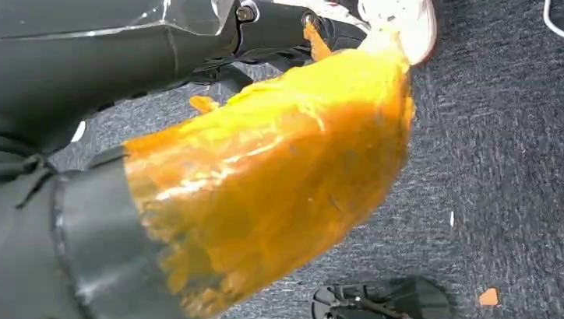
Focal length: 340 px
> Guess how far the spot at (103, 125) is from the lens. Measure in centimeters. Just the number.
112.3
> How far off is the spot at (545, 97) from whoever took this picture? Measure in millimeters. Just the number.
561
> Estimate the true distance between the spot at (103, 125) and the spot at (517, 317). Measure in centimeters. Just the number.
120.6
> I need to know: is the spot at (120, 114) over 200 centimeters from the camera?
no
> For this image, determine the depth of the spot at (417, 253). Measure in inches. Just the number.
24.3
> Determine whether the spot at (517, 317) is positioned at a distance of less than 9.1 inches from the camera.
no
